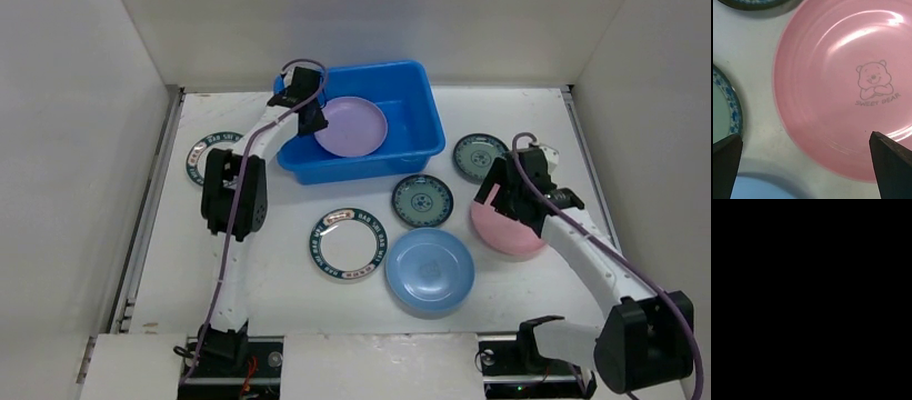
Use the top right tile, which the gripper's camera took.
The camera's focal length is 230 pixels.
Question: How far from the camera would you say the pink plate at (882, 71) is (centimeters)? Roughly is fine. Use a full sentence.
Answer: The pink plate at (882, 71) lies at roughly 23 cm from the camera.

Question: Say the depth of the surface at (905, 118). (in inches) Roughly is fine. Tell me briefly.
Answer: The surface at (905, 118) sits 9 in from the camera.

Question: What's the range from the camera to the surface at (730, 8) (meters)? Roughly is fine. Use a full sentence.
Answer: The z-distance from the camera to the surface at (730, 8) is 0.26 m.

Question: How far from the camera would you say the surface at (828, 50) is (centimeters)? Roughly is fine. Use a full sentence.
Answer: The camera is separated from the surface at (828, 50) by 24 cm.

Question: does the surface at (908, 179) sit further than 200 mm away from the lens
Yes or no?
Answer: No.

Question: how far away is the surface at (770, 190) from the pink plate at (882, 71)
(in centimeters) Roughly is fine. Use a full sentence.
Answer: The real-world distance between the pink plate at (882, 71) and the surface at (770, 190) is approximately 18 cm.

